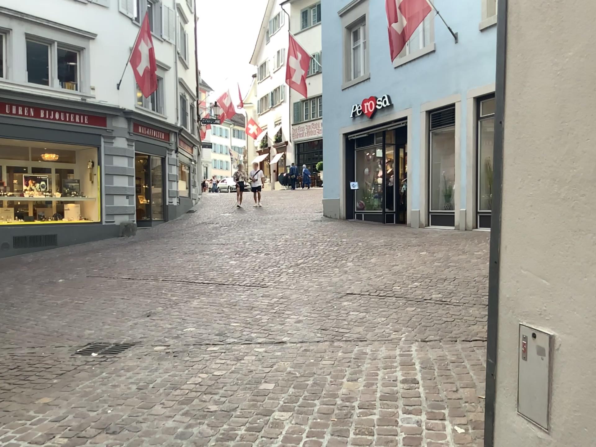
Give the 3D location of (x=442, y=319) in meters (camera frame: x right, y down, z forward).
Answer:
(1.35, 0.86, 4.48)

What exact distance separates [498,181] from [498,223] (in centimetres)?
14

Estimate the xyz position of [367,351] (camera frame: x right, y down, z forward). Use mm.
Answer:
(565, 966, 3734)

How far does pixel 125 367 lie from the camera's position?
3.75m

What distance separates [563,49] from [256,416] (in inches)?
88.1

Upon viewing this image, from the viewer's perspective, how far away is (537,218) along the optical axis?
1532mm

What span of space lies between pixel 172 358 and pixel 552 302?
10.3ft

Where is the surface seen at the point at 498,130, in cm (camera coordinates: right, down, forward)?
(70, -32, 168)

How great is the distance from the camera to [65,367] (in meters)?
3.82

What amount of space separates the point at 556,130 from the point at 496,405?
94cm

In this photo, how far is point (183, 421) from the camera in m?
2.68

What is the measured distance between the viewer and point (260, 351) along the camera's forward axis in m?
3.97

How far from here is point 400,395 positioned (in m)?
2.88

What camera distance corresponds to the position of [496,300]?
1711mm

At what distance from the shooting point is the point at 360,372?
3299mm

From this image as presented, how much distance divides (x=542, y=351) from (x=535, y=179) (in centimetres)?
53

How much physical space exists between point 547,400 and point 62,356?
3865 mm

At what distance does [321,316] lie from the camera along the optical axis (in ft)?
16.2
